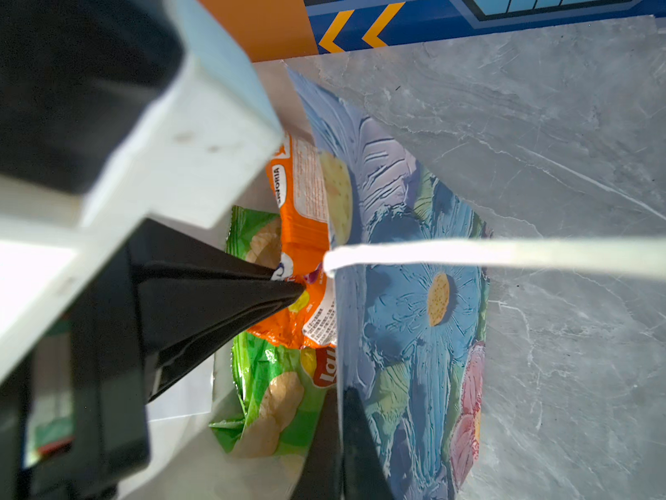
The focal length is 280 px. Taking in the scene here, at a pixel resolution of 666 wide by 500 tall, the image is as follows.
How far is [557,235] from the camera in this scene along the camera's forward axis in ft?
1.128

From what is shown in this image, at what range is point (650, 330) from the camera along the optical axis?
0.298 meters

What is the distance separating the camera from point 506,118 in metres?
0.399

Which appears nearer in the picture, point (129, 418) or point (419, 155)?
point (129, 418)

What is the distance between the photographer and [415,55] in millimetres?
466

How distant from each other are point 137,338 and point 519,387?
374 mm

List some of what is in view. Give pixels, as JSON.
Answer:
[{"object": "paper bag", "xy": [418, 268]}]

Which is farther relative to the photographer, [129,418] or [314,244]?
[314,244]

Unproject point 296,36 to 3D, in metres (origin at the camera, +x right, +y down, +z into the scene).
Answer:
(-0.068, -0.372, 0.515)

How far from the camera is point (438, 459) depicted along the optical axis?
0.148 meters

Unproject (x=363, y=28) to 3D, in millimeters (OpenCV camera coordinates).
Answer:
(54, -366, 484)

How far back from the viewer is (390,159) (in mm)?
115

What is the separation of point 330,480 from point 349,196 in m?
0.071

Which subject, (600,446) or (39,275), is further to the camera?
(600,446)

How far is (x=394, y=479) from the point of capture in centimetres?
11.5

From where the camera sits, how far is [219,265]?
0.118 meters

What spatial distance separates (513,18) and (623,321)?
44.3 centimetres

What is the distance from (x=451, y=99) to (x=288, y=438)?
46.6cm
